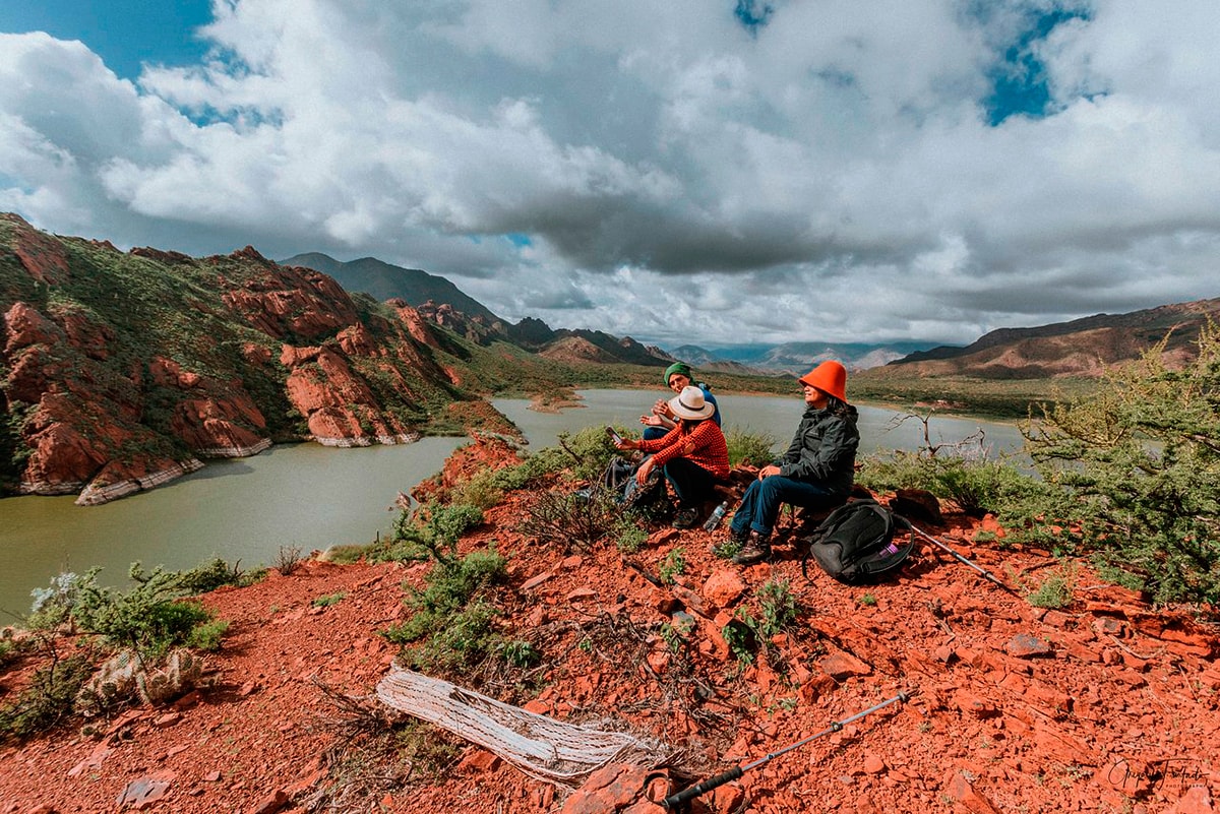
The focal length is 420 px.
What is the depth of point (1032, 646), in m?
2.385
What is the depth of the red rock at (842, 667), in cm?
242.2
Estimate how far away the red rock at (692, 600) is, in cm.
303.5
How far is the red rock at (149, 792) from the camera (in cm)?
233.0
